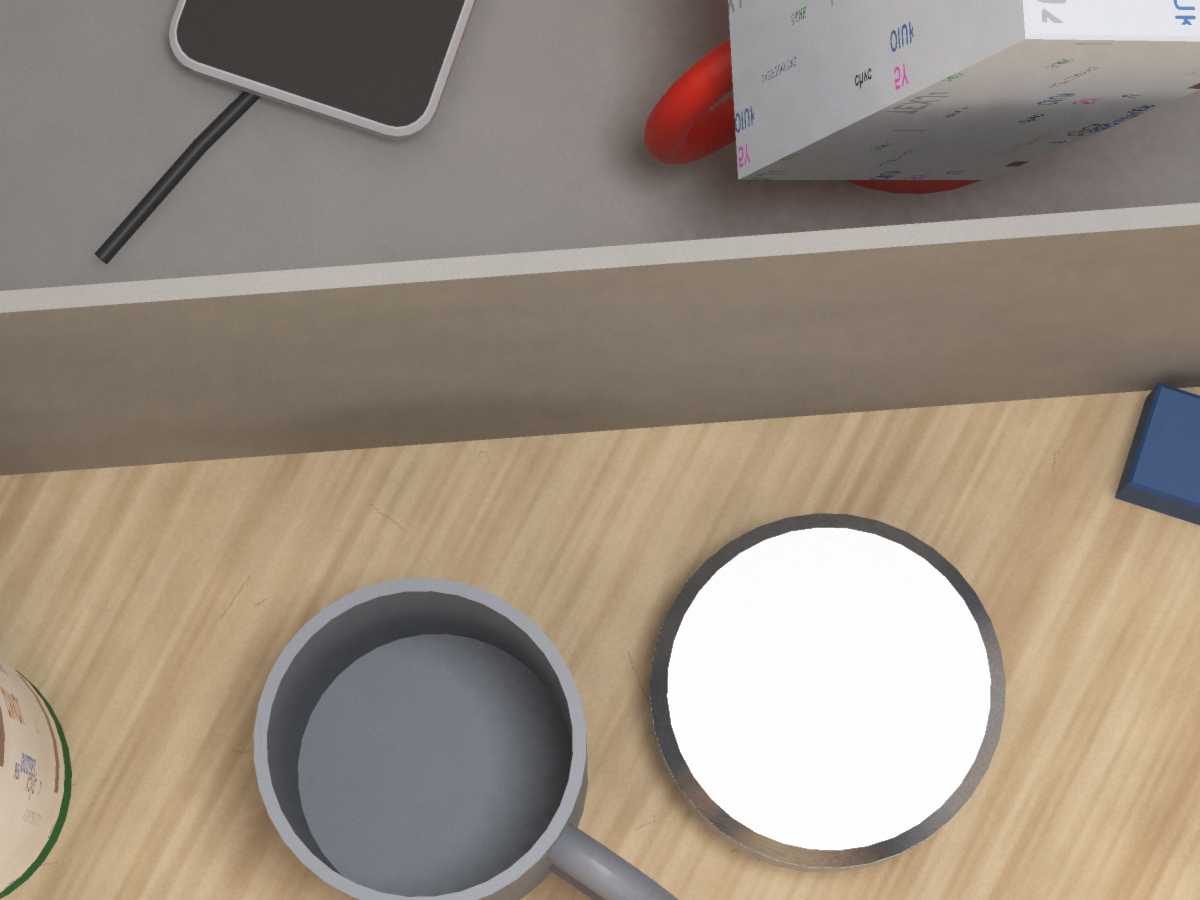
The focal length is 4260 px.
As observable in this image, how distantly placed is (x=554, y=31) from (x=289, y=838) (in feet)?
0.775

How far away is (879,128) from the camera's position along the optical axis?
2.878 ft

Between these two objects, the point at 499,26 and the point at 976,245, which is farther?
the point at 499,26

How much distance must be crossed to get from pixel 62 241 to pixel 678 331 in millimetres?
209

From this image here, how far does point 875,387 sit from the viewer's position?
1020mm

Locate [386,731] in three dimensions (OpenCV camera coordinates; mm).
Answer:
(-52, 69, 1043)

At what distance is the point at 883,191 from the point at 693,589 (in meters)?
0.118

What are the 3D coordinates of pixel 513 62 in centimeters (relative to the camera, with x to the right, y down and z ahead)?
(-2.2, -9.7, 106.8)

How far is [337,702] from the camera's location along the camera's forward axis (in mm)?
1044

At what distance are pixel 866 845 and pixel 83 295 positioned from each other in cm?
26.7

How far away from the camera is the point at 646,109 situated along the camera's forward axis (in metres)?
1.066

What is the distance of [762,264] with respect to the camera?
84.9 centimetres

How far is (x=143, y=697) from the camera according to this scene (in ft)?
3.439

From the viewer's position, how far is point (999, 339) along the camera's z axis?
963 mm

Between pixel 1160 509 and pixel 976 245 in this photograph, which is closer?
pixel 976 245

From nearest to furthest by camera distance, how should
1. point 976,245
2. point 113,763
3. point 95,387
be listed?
point 976,245
point 95,387
point 113,763

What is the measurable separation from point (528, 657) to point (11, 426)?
13.4 cm

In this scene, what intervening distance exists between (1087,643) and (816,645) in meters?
0.077

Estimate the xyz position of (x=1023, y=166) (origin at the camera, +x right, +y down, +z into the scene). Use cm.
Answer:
(10.6, -7.1, 106.4)

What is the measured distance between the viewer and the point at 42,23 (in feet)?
3.508

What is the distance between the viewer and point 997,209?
41.83 inches

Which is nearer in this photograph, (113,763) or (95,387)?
(95,387)

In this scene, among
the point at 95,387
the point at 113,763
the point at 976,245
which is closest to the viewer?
the point at 976,245
